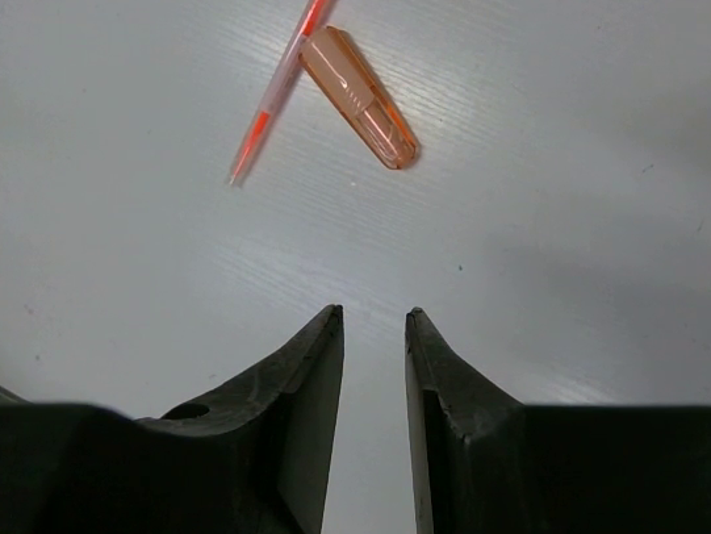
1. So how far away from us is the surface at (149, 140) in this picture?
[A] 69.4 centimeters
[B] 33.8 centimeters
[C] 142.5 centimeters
B
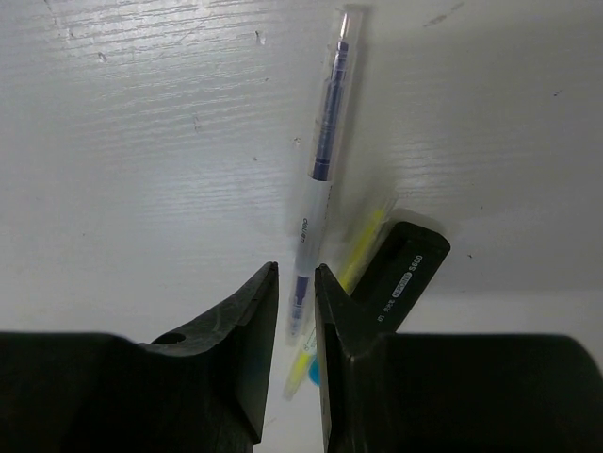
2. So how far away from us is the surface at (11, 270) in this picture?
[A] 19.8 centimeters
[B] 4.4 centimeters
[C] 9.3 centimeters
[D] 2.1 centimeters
A
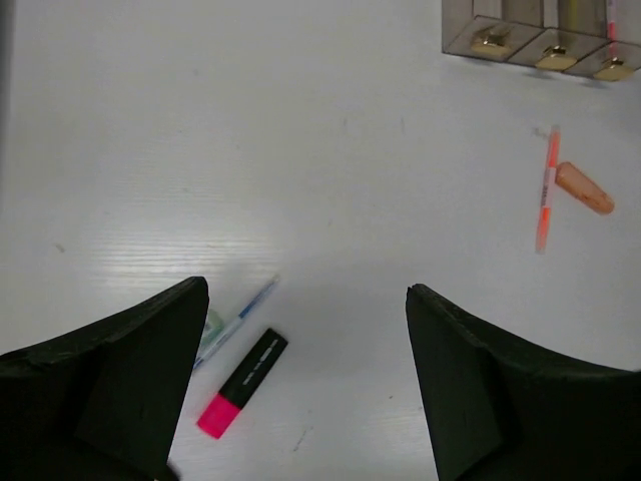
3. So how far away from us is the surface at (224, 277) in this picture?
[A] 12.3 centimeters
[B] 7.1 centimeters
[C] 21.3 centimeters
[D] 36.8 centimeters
D
